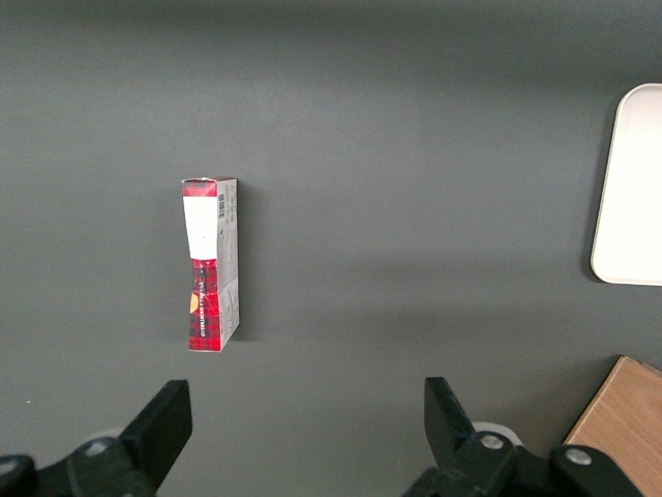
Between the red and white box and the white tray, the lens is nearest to the red and white box.
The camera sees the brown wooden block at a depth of 52.9 cm.
